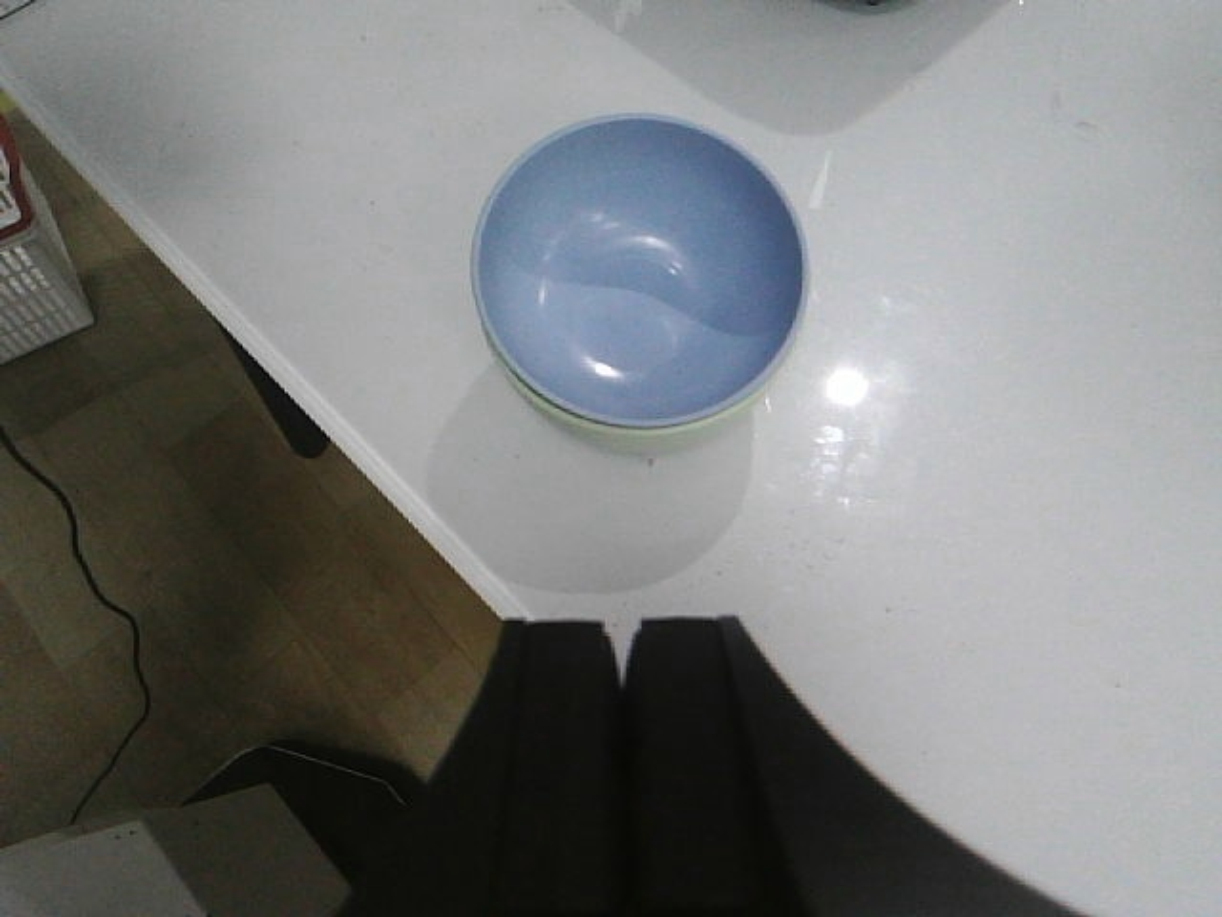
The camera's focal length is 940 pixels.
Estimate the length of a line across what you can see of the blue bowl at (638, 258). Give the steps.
Physical span: about 13.1 cm
Edge pixels: (474, 271), (802, 271)
Apparent span = 802 - 474 = 328 px
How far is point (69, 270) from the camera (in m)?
1.398
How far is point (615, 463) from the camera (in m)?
0.414
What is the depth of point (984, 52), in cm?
53.2
